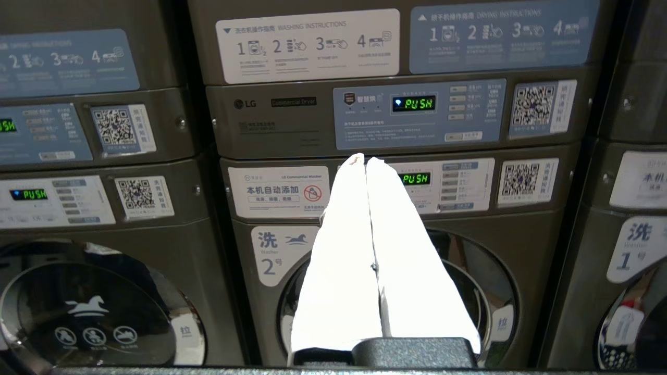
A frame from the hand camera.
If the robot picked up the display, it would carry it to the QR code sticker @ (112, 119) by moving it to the left in the frame.
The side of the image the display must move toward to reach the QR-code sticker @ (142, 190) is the left.
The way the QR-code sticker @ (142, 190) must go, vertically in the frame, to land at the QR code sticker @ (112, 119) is up.
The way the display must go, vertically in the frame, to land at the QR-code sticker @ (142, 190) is down.
